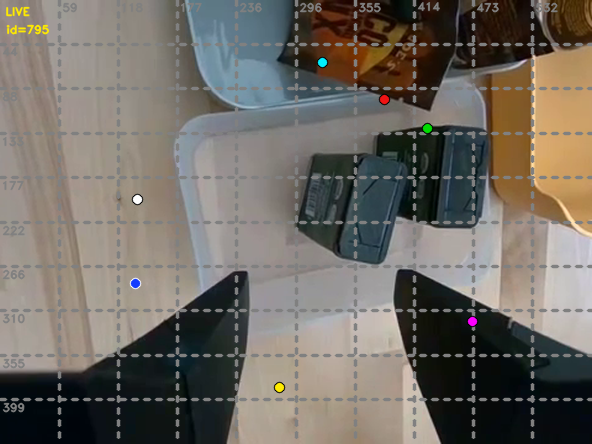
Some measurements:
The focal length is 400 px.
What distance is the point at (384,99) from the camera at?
298 mm
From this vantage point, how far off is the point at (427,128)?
241 mm
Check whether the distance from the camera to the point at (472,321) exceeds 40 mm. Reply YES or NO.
YES
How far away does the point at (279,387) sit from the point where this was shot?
314 mm
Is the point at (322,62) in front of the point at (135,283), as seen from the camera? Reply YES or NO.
YES
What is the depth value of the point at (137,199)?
264 mm
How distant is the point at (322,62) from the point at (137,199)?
148 mm
